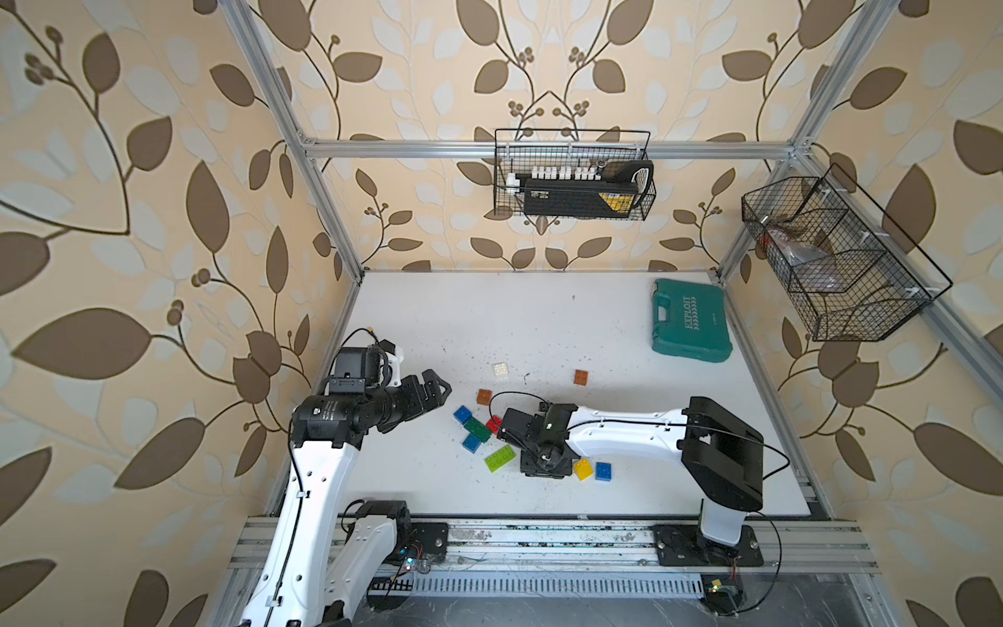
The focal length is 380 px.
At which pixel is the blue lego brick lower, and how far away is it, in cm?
(604, 471), 82.8 cm
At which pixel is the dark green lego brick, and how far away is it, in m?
(478, 429), 0.898 m
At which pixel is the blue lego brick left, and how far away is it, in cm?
(471, 442), 87.2 cm
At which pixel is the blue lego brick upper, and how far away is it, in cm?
(462, 414), 91.5 cm
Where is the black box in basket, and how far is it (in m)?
(621, 187), 0.836 m
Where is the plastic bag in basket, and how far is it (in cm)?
(812, 263), 70.3 cm
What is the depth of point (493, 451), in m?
0.873
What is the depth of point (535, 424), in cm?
67.0
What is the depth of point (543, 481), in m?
0.838
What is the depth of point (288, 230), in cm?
89.9
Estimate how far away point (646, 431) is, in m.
0.509
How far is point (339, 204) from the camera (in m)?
1.076
